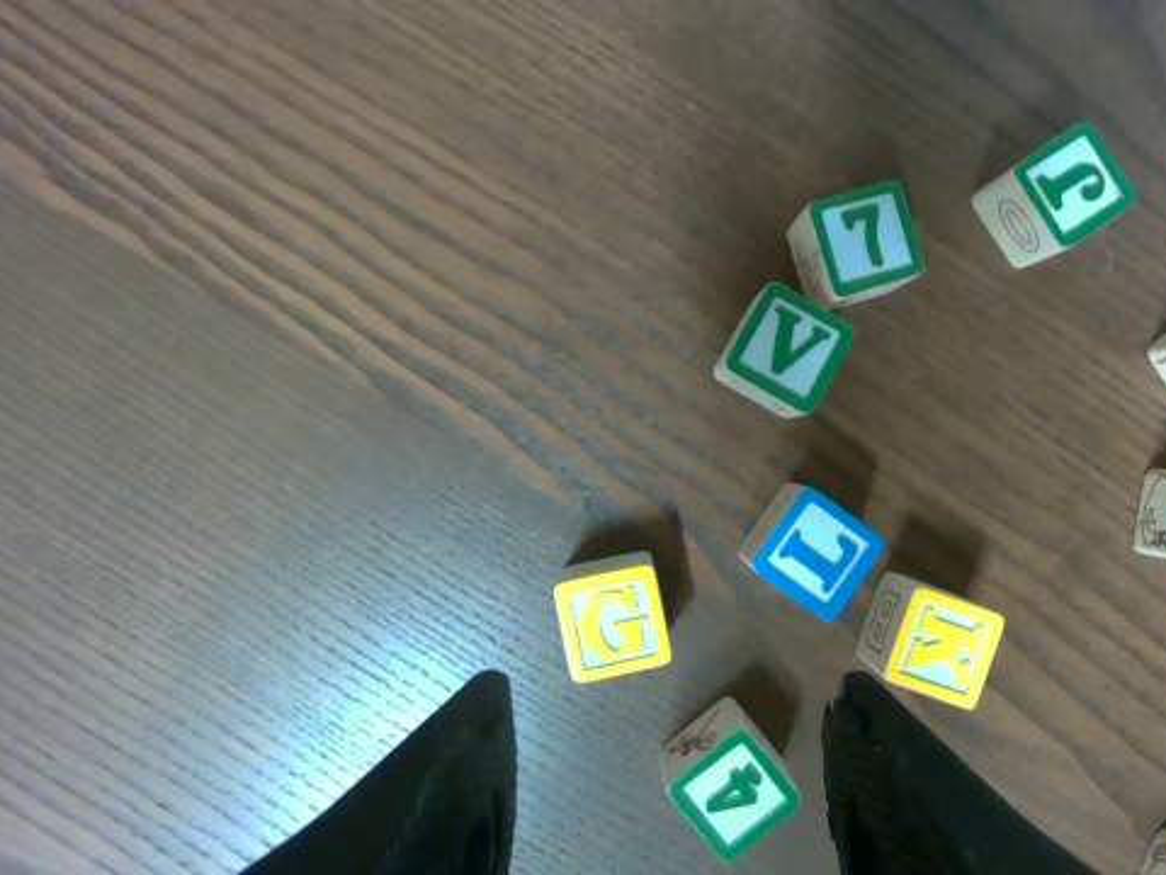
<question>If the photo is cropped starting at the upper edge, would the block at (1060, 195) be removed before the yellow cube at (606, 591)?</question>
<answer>yes</answer>
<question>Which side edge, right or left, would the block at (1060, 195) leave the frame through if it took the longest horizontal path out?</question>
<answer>left</answer>
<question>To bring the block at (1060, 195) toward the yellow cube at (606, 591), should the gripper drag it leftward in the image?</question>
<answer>yes</answer>
